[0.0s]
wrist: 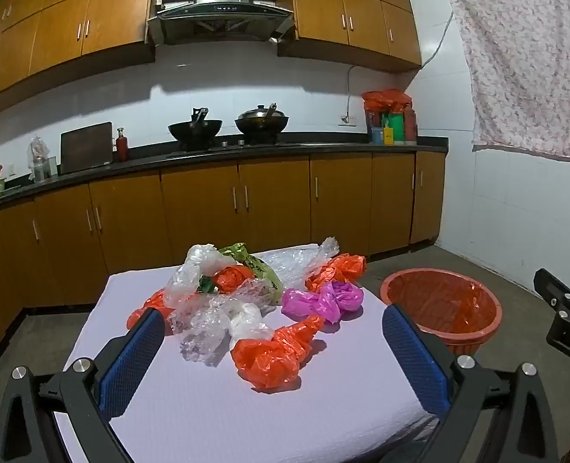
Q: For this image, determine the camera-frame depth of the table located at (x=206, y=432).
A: 0.22 m
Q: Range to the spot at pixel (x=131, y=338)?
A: 0.08 m
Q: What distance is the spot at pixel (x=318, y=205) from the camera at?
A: 1.44 m
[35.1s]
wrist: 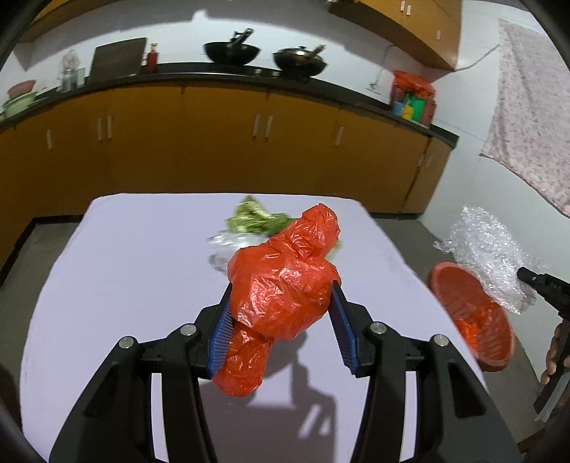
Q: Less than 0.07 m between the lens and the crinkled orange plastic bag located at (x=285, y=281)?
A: No
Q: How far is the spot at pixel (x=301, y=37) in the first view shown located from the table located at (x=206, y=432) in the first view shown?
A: 1.82 m
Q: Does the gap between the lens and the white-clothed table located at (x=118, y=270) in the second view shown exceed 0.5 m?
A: No
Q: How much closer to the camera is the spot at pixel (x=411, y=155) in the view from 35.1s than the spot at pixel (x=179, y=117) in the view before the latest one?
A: 0.30 m
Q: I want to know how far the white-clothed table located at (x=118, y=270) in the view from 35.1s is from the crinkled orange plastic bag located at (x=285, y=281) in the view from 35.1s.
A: 0.25 m
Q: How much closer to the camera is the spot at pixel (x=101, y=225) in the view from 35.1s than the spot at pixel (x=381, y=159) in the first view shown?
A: 1.21 m
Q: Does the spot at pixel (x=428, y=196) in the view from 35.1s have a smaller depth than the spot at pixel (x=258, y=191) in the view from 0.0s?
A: No
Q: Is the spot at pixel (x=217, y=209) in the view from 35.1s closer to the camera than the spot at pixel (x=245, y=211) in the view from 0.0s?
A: Yes
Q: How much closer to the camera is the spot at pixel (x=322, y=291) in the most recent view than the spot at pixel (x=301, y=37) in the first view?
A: 1.21 m
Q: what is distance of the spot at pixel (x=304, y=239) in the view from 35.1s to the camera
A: 0.13 m
